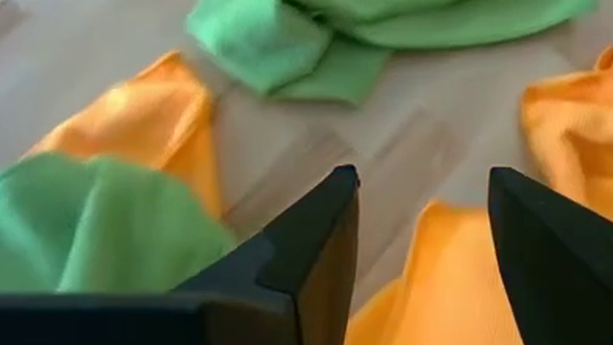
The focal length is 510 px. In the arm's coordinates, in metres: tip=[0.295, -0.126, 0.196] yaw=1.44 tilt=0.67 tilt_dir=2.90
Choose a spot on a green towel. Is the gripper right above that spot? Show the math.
Green towel: at (78, 227)
Where the gripper would land: (367, 240)
Gap right in the picture ≈ -0.142 m
Gap up in the picture ≈ 0.001 m
Picture right, in the arm's axes = (cos(yaw), sin(yaw)) = (cos(1.44), sin(1.44)) = (0.130, 0.991)
Picture up, in the arm's axes = (-sin(yaw), cos(yaw)) = (-0.991, 0.130)
Move = gap right · picture right + gap up · picture up = -0.142 · (0.130, 0.991) + 0.001 · (-0.991, 0.130) = (-0.019, -0.141) m
New position = tip + move = (0.295, -0.126) + (-0.019, -0.141) = (0.276, -0.267) m
Length of the move = √((-0.019)² + (-0.141)²) = 0.142 m
Lined up (within 0.02 m)? 0.142 ≥ 0.02, so no
